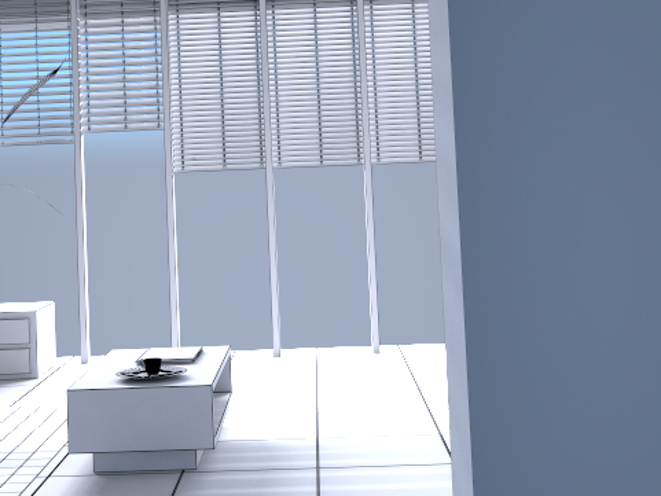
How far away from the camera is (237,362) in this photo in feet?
28.3

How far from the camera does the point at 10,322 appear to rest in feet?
26.7

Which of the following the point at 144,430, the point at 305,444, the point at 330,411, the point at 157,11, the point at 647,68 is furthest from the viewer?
the point at 157,11

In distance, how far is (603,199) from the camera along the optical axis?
100 inches

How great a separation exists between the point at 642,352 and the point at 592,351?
0.10 m

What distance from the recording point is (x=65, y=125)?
8.78m

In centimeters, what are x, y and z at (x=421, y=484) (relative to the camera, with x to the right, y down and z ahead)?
(37, 97, 523)

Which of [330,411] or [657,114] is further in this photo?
[330,411]

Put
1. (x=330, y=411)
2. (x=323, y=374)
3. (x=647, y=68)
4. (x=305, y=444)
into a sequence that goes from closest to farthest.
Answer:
(x=647, y=68) → (x=305, y=444) → (x=330, y=411) → (x=323, y=374)

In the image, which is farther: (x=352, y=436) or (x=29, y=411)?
(x=29, y=411)

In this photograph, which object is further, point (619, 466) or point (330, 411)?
point (330, 411)

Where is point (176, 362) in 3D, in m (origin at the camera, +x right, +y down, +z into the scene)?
(-0.77, 0.56, 6.09)

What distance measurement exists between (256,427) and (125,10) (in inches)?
152

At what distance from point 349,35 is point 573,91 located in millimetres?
6386

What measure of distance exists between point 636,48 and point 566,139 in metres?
0.24

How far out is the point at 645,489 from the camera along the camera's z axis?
2.59m

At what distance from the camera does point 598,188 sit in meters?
2.55

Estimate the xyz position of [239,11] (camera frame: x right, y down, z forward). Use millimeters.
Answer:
(-663, -1730, 8744)

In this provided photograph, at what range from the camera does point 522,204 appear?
8.36 feet

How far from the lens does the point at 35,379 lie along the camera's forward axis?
816cm

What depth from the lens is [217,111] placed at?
880 cm

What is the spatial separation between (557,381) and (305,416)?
13.7ft

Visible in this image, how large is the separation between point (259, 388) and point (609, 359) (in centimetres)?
515
